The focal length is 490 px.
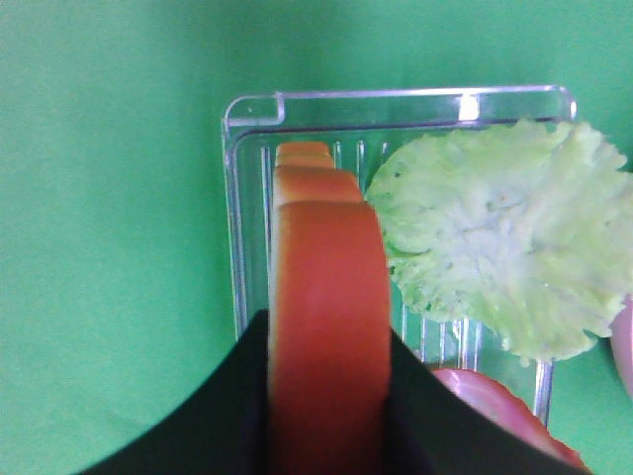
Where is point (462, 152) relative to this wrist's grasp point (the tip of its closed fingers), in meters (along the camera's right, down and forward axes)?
(0.059, -0.057, 0.074)

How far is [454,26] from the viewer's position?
22.1 cm

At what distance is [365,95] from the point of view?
22.0cm

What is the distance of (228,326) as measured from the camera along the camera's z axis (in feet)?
0.77

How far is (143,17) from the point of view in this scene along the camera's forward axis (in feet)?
0.65

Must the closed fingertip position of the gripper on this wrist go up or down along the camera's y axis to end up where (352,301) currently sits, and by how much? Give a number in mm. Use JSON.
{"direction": "up", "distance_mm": 19}

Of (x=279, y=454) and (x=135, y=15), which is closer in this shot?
(x=279, y=454)

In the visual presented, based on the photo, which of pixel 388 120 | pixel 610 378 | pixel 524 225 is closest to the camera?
pixel 524 225

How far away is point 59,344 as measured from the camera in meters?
0.22

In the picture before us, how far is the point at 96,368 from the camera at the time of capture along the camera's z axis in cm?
22.6

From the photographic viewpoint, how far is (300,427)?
2.98 inches

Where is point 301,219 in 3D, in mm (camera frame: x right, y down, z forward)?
(-2, 1, 79)

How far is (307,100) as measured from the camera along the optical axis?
0.711 ft

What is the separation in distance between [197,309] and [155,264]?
0.03 meters

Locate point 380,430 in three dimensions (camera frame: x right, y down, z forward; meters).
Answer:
(0.011, 0.035, 0.079)

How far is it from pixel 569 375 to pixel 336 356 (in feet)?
0.84

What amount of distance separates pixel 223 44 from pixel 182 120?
3.6 centimetres

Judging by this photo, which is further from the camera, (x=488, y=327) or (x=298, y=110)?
(x=488, y=327)

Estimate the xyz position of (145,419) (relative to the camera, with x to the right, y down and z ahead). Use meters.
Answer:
(-0.081, 0.098, 0.236)

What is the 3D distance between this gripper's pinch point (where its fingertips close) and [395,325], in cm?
13.8

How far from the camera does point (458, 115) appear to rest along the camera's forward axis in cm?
23.1

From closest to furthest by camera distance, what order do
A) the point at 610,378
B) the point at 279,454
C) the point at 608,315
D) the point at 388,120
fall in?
the point at 279,454
the point at 608,315
the point at 388,120
the point at 610,378

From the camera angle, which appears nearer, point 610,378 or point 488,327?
point 488,327

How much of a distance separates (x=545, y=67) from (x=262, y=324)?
7.85 inches

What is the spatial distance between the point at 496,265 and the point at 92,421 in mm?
201

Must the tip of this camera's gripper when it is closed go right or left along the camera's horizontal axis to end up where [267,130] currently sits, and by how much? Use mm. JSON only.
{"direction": "left", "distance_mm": 21}

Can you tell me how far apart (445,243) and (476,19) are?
0.10m
